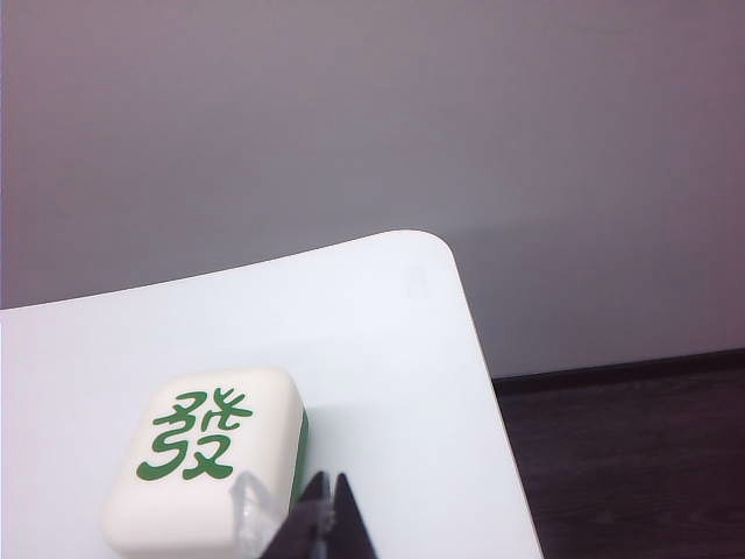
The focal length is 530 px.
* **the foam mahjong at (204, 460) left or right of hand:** Left.
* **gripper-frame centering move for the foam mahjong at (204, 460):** Left 7.7 cm and down 12.7 cm.
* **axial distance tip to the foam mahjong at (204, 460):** 10.8 cm.
